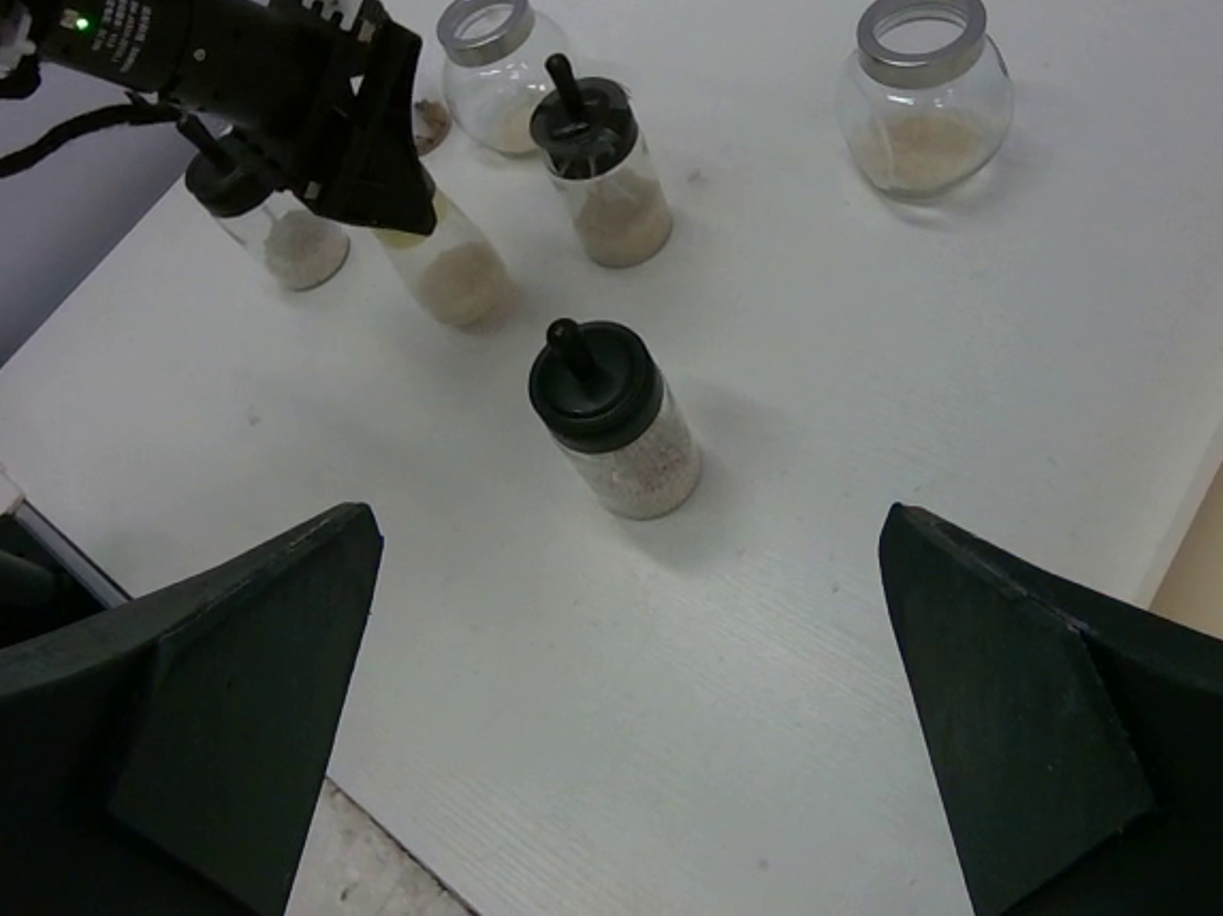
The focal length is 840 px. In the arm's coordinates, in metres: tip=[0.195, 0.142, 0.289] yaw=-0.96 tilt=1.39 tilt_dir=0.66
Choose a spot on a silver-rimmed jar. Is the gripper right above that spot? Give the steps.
Silver-rimmed jar: pixel (923, 99)
Where the gripper would land: (804, 749)
Gap right in the picture ≈ 0.106 m
Gap up in the picture ≈ 0.317 m
Picture right, in the arm's axes = (cos(yaw), sin(yaw)) = (cos(-0.96), sin(-0.96)) = (0.574, -0.819)
Picture up, in the arm's axes = (-sin(yaw), cos(yaw)) = (0.819, 0.574)
Move = gap right · picture right + gap up · picture up = 0.106 · (0.574, -0.819) + 0.317 · (0.819, 0.574) = (0.320, 0.095) m
New position = tip + move = (0.195, 0.142) + (0.320, 0.095) = (0.515, 0.237) m
Length of the move = √(0.320² + 0.095²) = 0.334 m
Lined up (within 0.02 m)? 0.334 ≥ 0.02, so no
